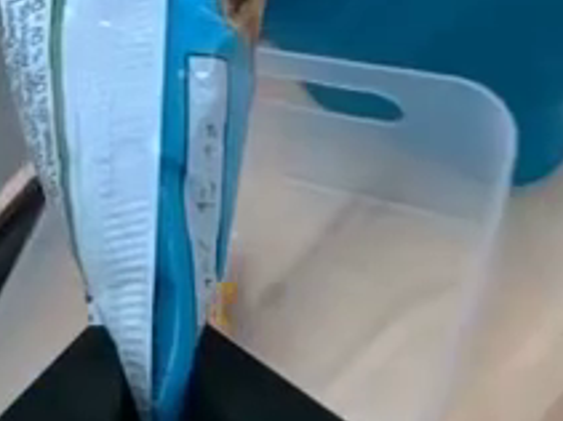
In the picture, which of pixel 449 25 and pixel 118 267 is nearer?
pixel 118 267

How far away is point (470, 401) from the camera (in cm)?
32.0

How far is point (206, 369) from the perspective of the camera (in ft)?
0.296

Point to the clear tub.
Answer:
(385, 166)

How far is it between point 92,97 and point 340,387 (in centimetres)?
25.4

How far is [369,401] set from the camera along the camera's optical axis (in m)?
0.327

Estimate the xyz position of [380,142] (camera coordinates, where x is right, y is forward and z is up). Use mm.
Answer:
(36, 350, 26)

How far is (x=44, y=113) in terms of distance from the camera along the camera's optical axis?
96 mm

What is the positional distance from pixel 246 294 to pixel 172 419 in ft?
0.883

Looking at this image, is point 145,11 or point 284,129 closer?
point 145,11

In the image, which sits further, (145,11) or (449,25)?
(449,25)

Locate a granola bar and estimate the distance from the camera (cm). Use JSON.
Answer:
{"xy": [132, 75], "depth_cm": 9.1}

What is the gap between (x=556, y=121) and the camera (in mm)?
302

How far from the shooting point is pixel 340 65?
0.299 m

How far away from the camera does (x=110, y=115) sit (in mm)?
92

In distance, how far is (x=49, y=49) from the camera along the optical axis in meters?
0.095

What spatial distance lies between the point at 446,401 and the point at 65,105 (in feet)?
0.830

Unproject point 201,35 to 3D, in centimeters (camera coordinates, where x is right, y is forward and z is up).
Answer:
(-0.8, 9.1, 1.8)

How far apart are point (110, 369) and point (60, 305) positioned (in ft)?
0.938
